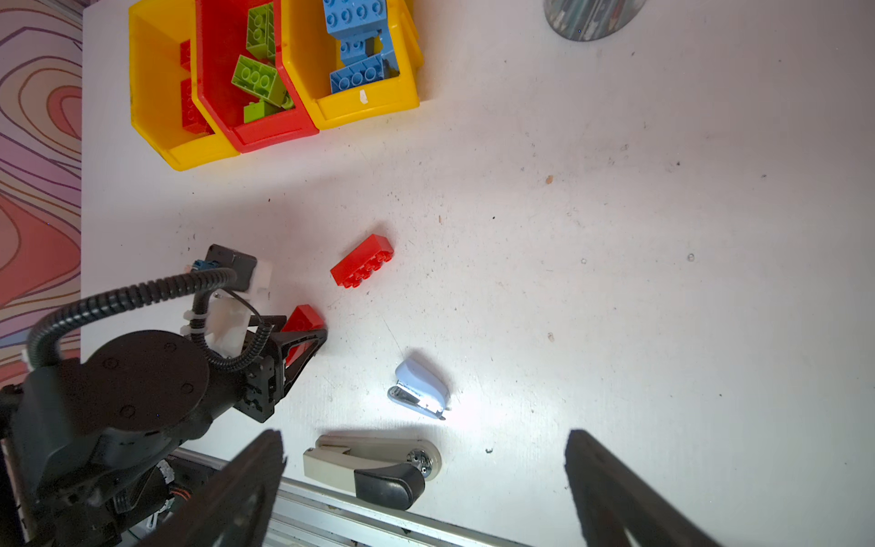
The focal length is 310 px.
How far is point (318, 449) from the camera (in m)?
0.352
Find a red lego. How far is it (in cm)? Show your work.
Pixel: (372, 253)
Edges: (337, 283), (388, 241)
Span in the image = sqrt((388 - 337)**2 + (283 - 241)**2) = 66 px
Physical span ~ 6.8 cm
Distance from the camera = focal length * physical span / span in the image = 310 * 6.8 / 66 = 31.9 cm
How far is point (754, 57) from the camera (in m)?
0.237
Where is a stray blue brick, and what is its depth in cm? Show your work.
Pixel: (362, 73)
Edges: (330, 80), (383, 65)
Span in the image = sqrt((383 - 330)**2 + (80 - 65)**2) = 55 px
Physical span ~ 6.2 cm
Distance from the camera = focal length * physical span / span in the image = 310 * 6.2 / 55 = 34.9 cm
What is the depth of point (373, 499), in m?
0.290
